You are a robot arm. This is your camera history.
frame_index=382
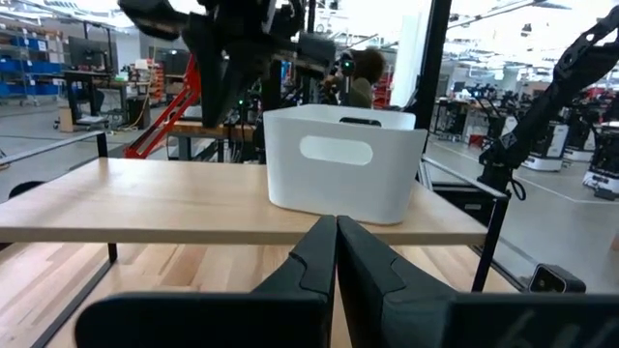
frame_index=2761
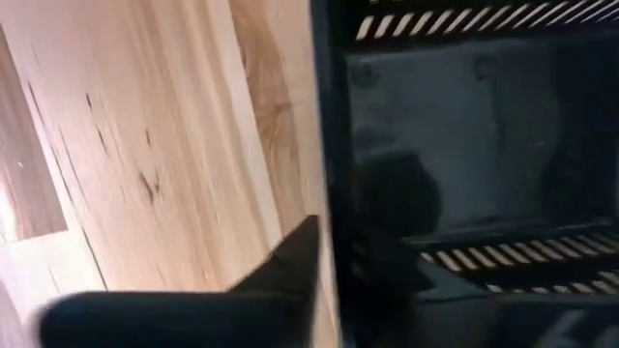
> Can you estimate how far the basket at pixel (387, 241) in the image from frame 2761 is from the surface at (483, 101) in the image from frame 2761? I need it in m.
0.095 m
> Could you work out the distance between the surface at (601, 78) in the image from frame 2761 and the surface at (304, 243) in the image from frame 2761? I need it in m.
0.157 m
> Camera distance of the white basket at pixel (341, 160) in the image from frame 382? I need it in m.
0.252 m
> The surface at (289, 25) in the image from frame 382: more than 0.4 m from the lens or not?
no
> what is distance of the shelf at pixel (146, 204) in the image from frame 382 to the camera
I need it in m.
0.282 m
